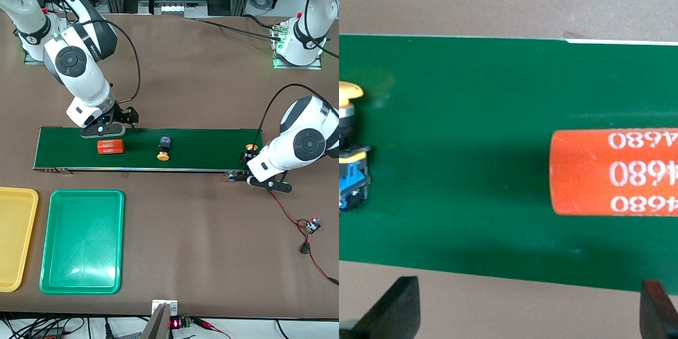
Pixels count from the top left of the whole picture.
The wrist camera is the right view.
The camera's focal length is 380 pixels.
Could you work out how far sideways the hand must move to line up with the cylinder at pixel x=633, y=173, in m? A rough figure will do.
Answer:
Roughly 0.05 metres to the right for the cylinder at pixel x=633, y=173.
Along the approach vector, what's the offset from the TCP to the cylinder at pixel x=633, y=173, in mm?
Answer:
About 14 millimetres.
